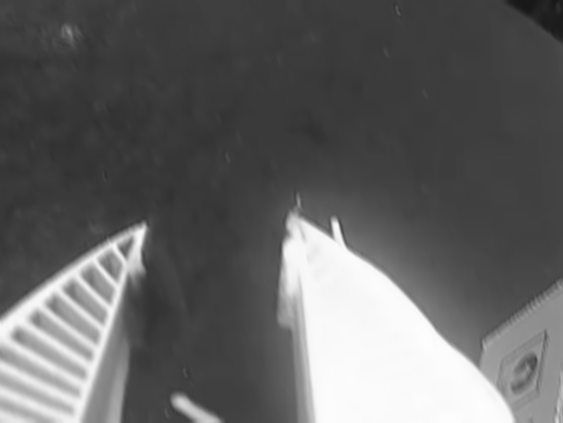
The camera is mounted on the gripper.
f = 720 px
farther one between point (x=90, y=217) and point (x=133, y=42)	point (x=133, y=42)
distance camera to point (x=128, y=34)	337 millimeters
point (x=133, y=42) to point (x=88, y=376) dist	274 millimeters
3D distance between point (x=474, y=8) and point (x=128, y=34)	253 millimeters
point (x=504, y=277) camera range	340 millimeters
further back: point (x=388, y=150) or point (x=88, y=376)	point (x=388, y=150)
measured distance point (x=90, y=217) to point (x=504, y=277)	189 millimeters
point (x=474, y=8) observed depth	480 millimeters
